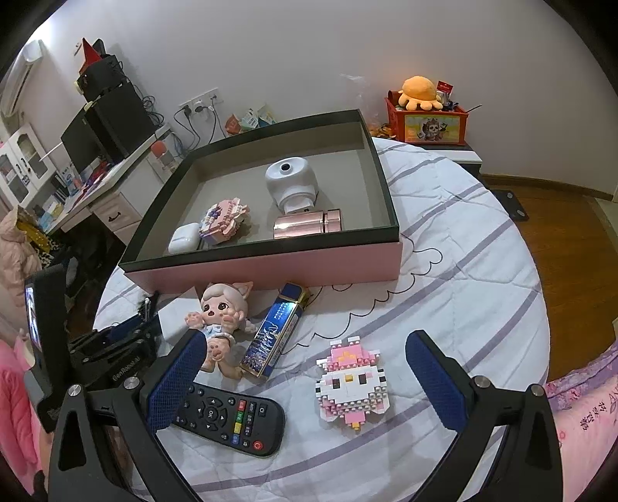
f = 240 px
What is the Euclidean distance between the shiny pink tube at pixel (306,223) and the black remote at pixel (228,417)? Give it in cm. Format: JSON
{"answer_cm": 15.5}
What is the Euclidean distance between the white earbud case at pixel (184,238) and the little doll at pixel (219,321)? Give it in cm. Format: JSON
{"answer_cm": 13.3}
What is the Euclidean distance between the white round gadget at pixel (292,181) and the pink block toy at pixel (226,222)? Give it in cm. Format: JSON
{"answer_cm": 8.0}
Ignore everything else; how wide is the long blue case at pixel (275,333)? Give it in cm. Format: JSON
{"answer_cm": 2.4}
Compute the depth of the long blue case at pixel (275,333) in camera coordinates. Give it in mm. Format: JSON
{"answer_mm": 169}
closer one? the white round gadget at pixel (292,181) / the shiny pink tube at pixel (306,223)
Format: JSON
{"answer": "shiny pink tube"}
